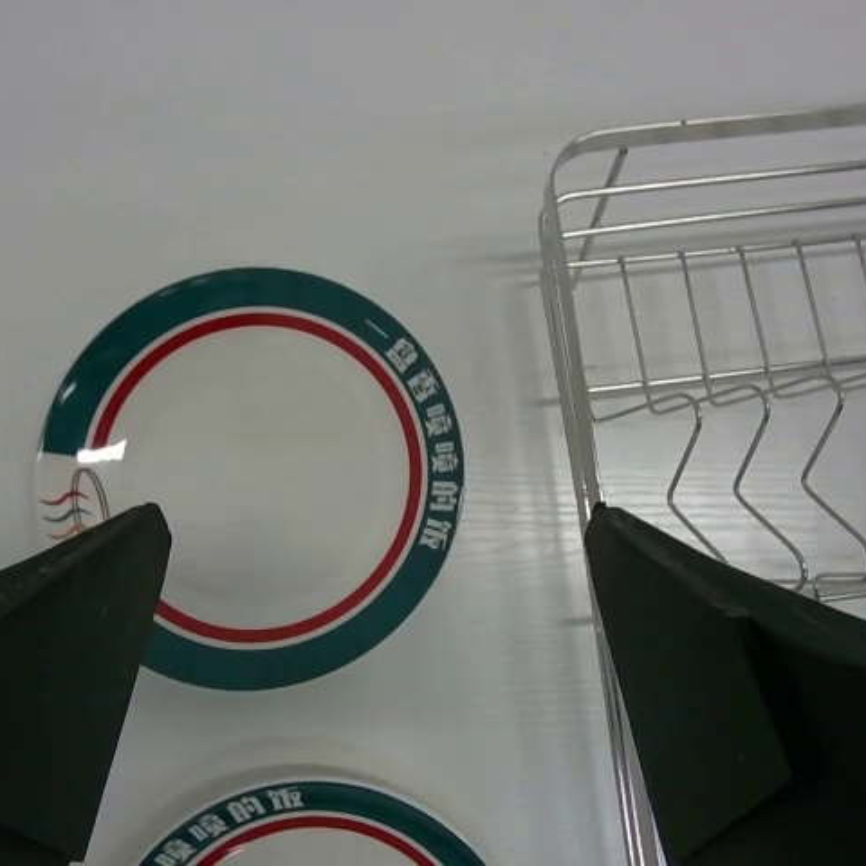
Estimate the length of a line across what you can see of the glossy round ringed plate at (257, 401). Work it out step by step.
Real size ≈ 19.8 cm
Edges: (126, 310), (389, 634)
Size in pixels = √((389 - 126)² + (634 - 310)²) = 417 px
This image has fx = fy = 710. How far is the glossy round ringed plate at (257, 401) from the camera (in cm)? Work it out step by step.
Distance = focal length · real size / size in pixels = 710 · 19.8 / 417 = 33.7 cm
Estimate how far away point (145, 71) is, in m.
0.38
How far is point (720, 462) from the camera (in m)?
0.35
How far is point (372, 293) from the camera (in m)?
0.36
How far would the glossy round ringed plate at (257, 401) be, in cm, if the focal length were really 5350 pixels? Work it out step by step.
Distance = focal length · real size / size in pixels = 5350 · 19.8 / 417 = 254.0 cm
